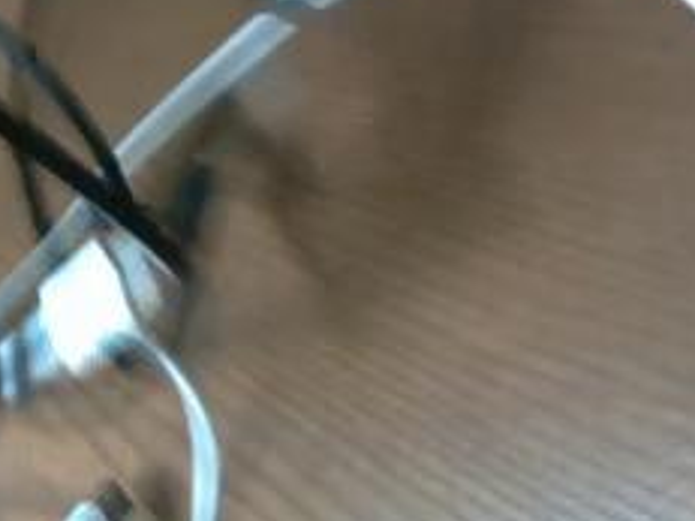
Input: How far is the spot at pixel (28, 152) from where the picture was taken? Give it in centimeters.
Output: ~35.9 centimeters
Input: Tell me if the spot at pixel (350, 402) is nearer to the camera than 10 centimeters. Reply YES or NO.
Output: NO
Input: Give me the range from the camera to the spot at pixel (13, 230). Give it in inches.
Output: ~13.9 inches
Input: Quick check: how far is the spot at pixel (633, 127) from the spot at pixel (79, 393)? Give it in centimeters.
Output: ~19.1 centimeters
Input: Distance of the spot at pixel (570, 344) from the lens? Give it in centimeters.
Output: ~20.5 centimeters
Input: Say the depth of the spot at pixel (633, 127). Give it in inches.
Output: ~8.1 inches
